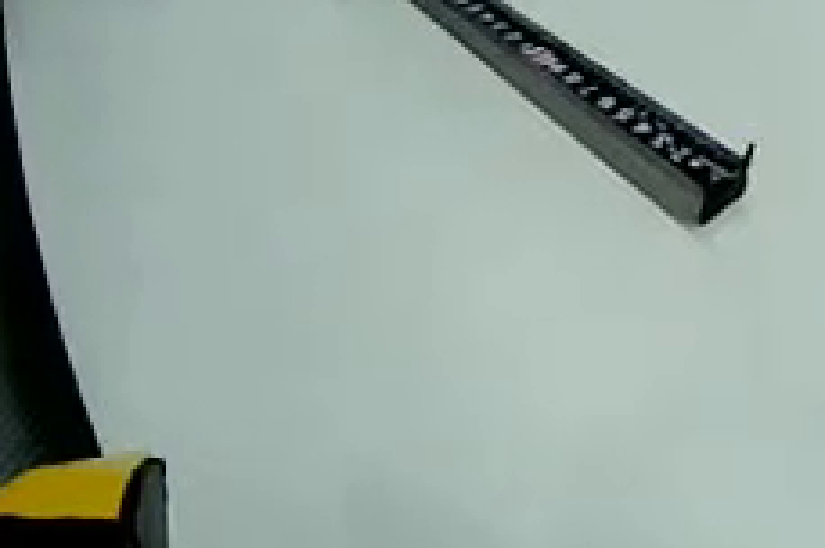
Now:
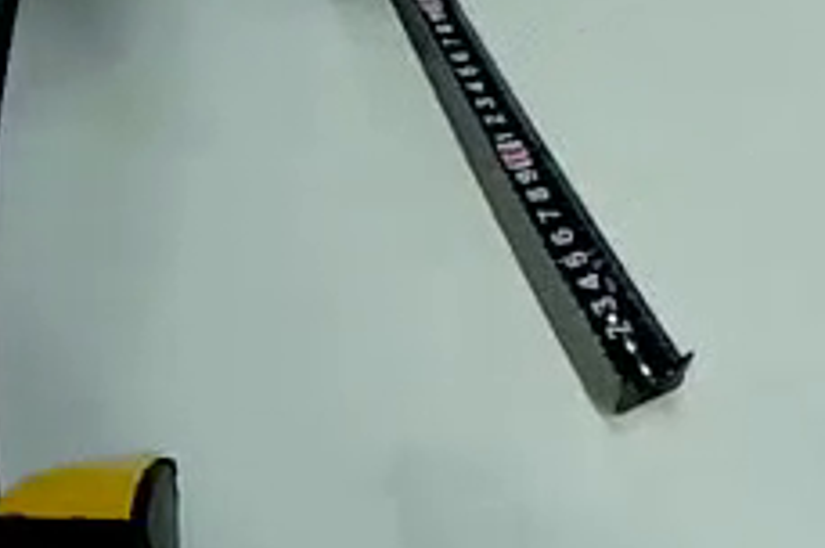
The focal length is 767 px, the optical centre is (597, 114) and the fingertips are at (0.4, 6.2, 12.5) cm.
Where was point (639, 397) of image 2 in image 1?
[714, 209]
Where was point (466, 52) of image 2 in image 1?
out of view
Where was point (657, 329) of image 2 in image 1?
[714, 145]
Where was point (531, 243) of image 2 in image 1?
[580, 118]
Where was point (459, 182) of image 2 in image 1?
[495, 93]
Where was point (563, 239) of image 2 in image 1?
[608, 104]
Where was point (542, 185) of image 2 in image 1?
[573, 71]
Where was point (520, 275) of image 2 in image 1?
[578, 147]
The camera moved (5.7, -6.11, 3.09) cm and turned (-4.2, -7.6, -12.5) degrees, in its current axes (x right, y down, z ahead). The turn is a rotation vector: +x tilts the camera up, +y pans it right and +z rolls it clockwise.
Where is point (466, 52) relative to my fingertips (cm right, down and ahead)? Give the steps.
Same point in image 1: out of view, so can't triangulate
Estimated depth ≈ 31.9 cm
Right of the camera = (x - centre x) * depth / focal length = (466 - 597) * 31.9 / 767 = -5.4 cm
Down from the camera = (y - centre y) * depth / focal length = (52 - 114) * 31.9 / 767 = -2.6 cm
Offset = (right, down, depth) - fingertips = (-5.4, -2.6, 31.9) - (0.4, 6.2, 12.5) = (-5.8, -8.8, 19.4) cm
Between the fingers? no
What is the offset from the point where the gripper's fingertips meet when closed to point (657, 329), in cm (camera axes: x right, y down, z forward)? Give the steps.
Same point in image 1: (714, 145)
Lens distortion: small
Corrected for the turn = (714, 145) rotated by (4.2, 7.6, 12.5) degrees = (816, 126)
Disparity in y = 126 - 329 = -203 px
Pixels from centre = 126 - 114 = 12 px
Depth = (focal length * move down - pixels from centre * move ahead) / disparity = (767 * (-6.11) - 12 * 3.09) / (-203) = (-4686.37 - 37.08) / (-203) = -4723.45 / (-203) = 23.3 cm
Right of the camera ≈ 1.9 cm
Down from the camera ≈ 6.8 cm
Offset = (right, down, depth) - fingertips = (1.9, 6.8, 23.3) - (0.4, 6.2, 12.5) = (1.5, 0.6, 10.8) cm
Between the fingers? no
